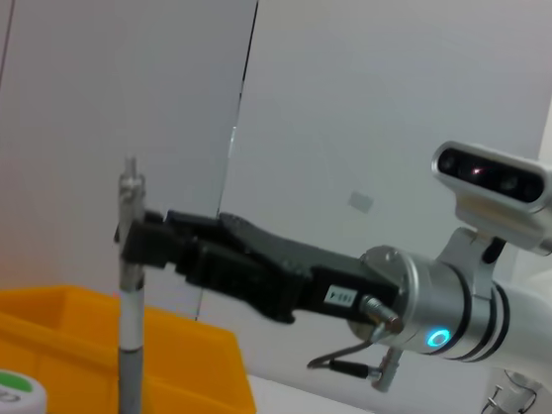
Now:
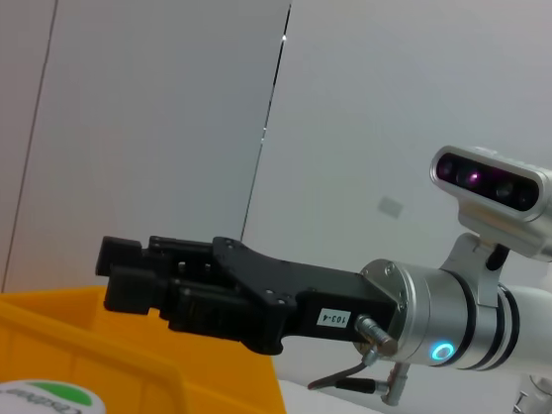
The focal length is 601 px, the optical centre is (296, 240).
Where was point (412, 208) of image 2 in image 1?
[381, 204]
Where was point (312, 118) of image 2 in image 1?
[282, 115]
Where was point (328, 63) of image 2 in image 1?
[297, 61]
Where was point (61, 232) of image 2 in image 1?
[26, 230]
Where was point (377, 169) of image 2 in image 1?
[347, 166]
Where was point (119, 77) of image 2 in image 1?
[82, 74]
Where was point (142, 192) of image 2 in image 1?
[110, 190]
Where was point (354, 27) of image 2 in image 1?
[322, 25]
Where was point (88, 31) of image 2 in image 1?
[50, 28]
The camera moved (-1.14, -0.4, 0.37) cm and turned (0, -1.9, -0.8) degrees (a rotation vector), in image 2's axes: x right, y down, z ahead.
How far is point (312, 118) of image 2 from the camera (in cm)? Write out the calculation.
Same point in image 1: (282, 115)
Lens distortion: small
Without the rotation = (282, 115) rotated by (0, 1.9, 0.8) degrees = (304, 115)
Disparity in x = 304 - 312 = -8 px, too small to triangulate
Depth: about 82.0 cm
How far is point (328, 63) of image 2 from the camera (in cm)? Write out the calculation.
Same point in image 1: (297, 61)
Lens distortion: small
Without the rotation = (297, 61) rotated by (0, 1.9, 0.8) degrees = (319, 61)
Disparity in x = 319 - 328 = -9 px, too small to triangulate
Depth: about 81.1 cm
